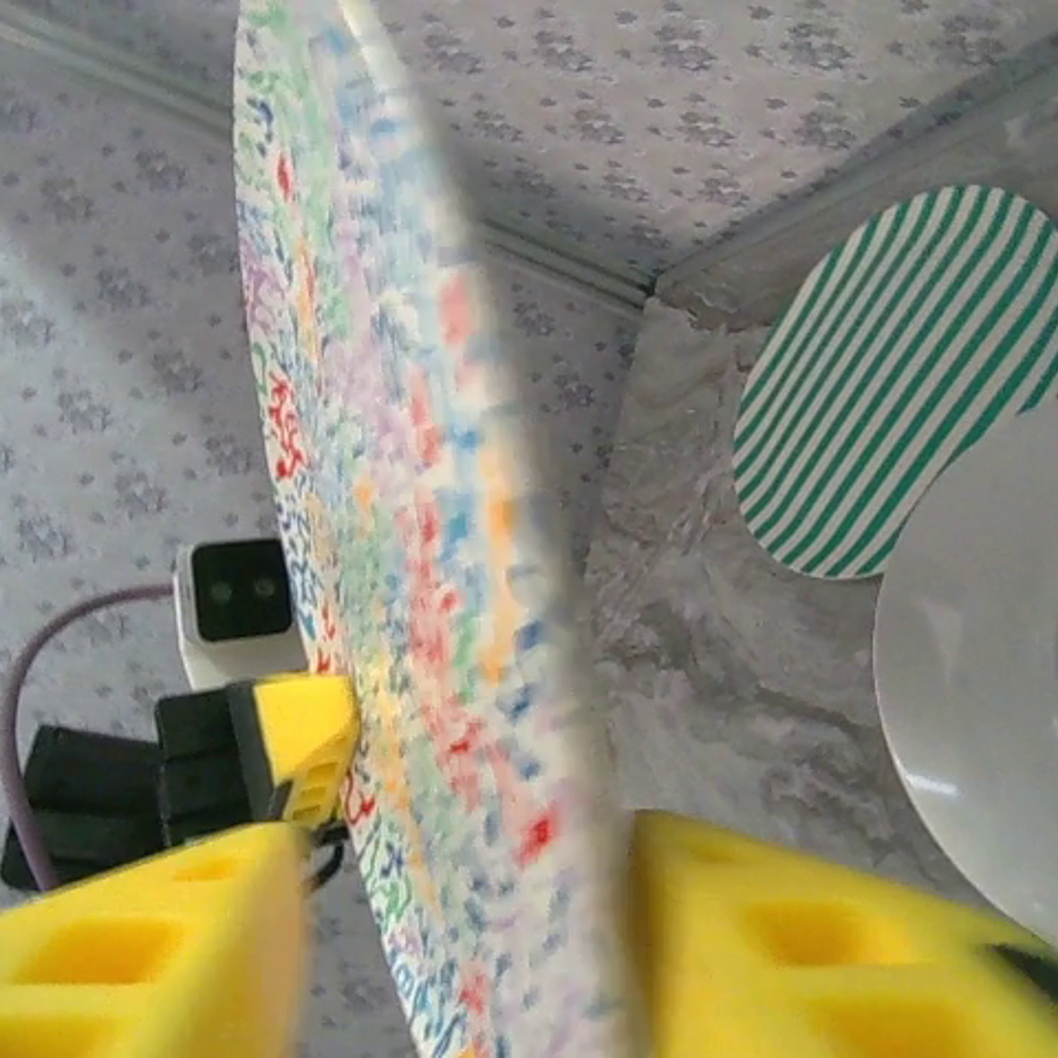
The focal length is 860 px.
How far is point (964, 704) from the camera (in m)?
0.279
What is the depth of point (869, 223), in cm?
58.7
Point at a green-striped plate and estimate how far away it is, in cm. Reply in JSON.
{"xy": [931, 325], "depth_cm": 51.6}
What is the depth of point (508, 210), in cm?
86.1
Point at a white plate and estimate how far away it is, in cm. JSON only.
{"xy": [1015, 616], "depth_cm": 27.8}
